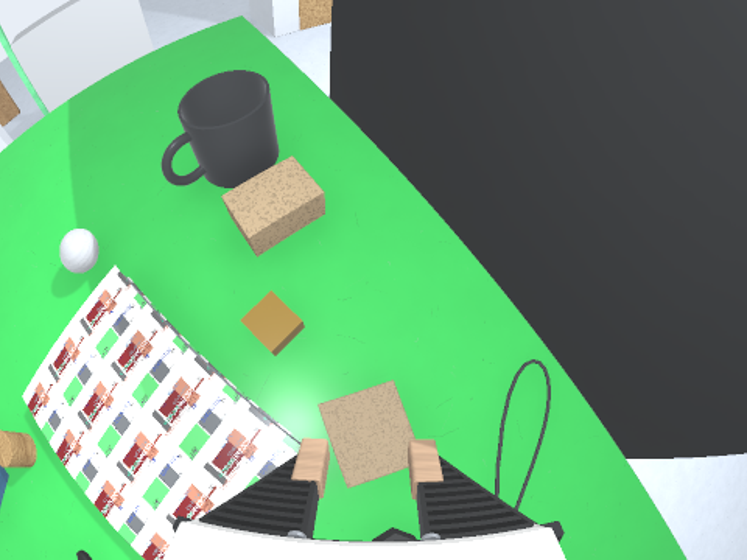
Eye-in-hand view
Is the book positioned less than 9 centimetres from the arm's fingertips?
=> No.
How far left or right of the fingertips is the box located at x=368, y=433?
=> Left by 0.5 centimetres.
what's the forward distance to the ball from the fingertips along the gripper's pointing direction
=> 13.4 centimetres.
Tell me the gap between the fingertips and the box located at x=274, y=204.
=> 21.3 centimetres.
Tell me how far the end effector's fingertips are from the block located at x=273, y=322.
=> 15.6 centimetres.
